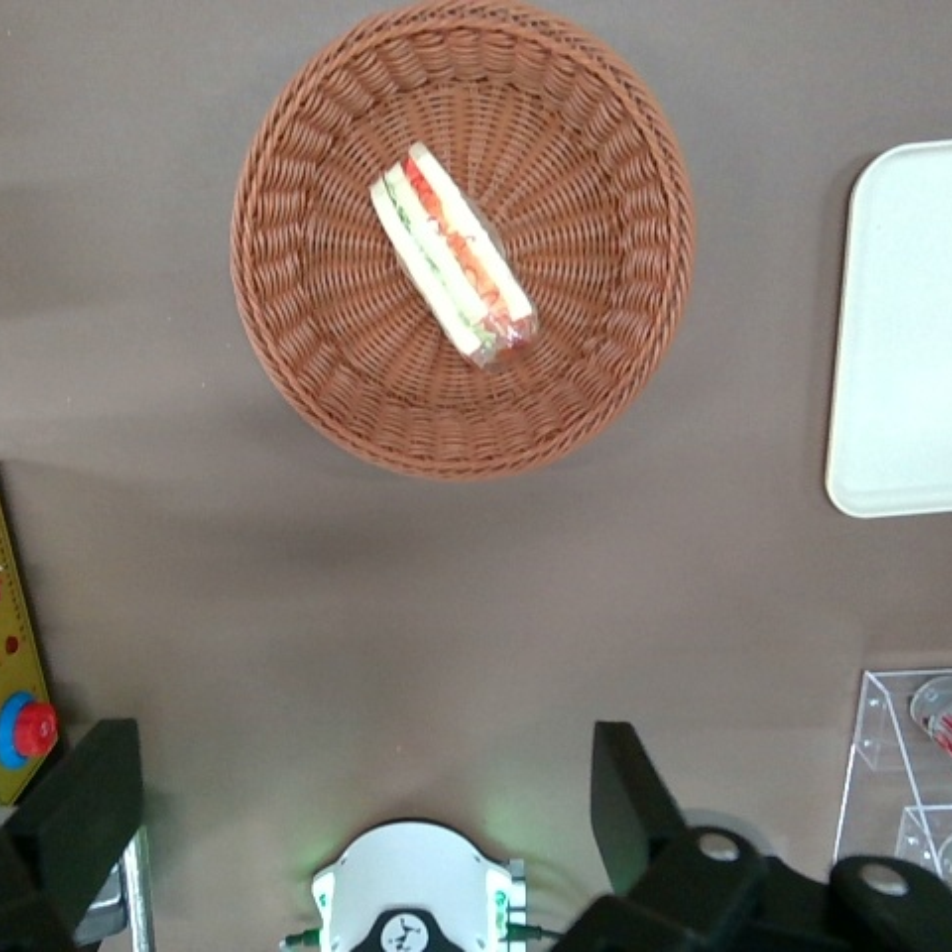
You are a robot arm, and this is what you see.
Measured sideways from the fingers, the position of the sandwich at [453, 254] is 1.1in to the right.
Measured sideways from the fingers, the position of the basket at [584, 338] is 4.9in to the right.
For the fingertips to be even with the sandwich at [453, 254], the arm must advance 12.1in.
For pointing at the sandwich at [453, 254], the required shift in the wrist image is up.
Moving straight along its axis, the tool tip reaches the level of the basket at [584, 338] after 15.8in.
